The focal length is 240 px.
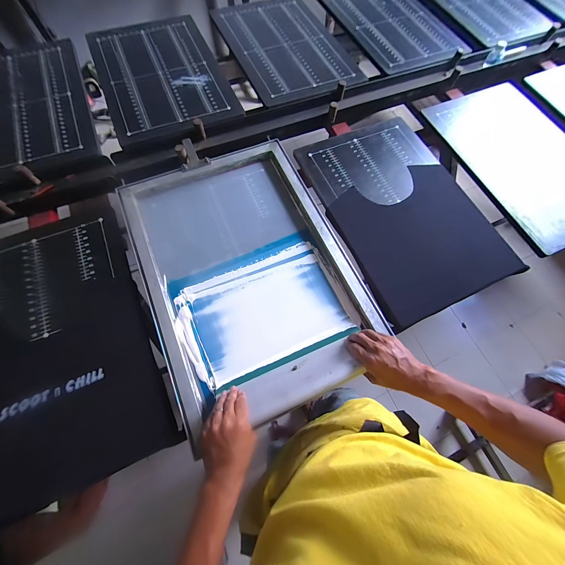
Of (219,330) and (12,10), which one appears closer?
(219,330)

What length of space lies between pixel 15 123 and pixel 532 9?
191.2 cm

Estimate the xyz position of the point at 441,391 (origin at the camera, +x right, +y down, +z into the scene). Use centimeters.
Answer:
(25.4, 17.4, 38.9)

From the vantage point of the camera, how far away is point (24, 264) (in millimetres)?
575

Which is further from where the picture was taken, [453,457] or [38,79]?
[453,457]

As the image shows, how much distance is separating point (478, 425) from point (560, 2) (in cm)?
191.6

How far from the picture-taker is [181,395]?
0.49 metres

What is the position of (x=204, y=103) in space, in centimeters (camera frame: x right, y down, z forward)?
(-24.9, -57.2, 77.8)

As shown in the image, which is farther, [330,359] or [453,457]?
[453,457]

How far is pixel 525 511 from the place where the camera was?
0.20 metres

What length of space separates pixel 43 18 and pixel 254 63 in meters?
1.58

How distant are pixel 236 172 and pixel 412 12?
1.05 meters

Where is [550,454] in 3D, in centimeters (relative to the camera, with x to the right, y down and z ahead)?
(31.9, 20.5, 29.0)

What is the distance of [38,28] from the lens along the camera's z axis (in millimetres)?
1419

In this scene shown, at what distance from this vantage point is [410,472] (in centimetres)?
26.4

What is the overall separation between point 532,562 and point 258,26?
139.2cm

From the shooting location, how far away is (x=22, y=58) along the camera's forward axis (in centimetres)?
81.3

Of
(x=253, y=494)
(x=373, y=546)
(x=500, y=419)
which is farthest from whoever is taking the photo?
(x=253, y=494)

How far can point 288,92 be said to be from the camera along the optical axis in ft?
2.65

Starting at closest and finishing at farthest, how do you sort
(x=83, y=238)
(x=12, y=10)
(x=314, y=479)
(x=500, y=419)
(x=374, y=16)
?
(x=314, y=479)
(x=500, y=419)
(x=83, y=238)
(x=374, y=16)
(x=12, y=10)

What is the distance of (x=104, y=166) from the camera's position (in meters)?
0.68

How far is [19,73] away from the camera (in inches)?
30.69

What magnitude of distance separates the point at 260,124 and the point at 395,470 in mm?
870
